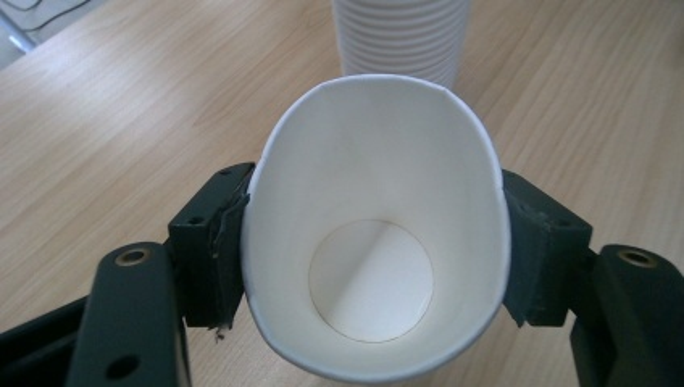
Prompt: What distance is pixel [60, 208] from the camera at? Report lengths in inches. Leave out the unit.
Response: 9.0

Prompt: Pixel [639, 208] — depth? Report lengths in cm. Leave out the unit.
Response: 18.2

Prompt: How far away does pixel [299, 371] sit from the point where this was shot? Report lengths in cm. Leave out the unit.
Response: 16.5

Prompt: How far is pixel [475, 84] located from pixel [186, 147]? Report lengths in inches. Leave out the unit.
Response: 8.0

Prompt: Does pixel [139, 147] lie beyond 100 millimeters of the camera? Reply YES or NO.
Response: YES

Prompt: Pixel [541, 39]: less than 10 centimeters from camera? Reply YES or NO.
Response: NO

